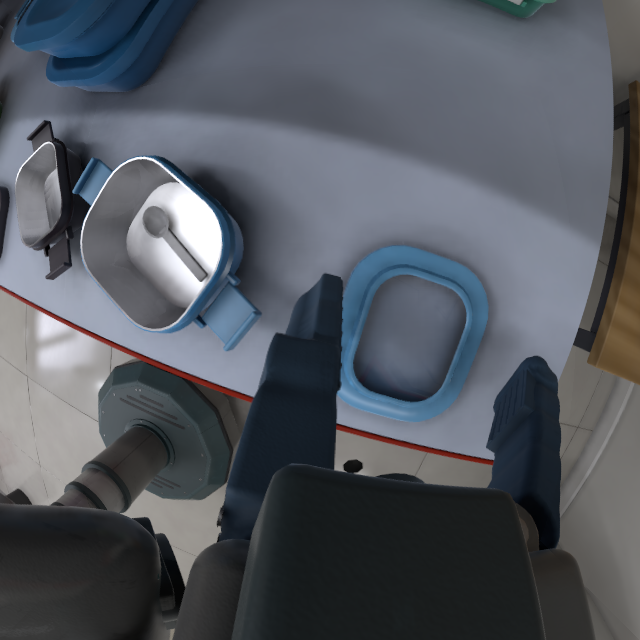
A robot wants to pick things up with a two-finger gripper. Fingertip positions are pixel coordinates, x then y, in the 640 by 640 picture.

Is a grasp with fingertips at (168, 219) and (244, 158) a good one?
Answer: Yes

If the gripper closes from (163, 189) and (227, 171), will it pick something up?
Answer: No

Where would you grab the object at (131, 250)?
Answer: [[175, 335], [250, 204]]

